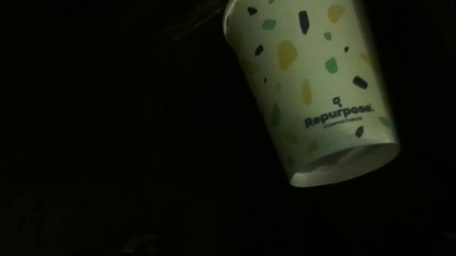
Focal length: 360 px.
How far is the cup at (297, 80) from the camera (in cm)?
19.3
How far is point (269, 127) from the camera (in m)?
0.211
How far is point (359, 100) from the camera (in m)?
0.180
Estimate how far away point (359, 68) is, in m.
0.187
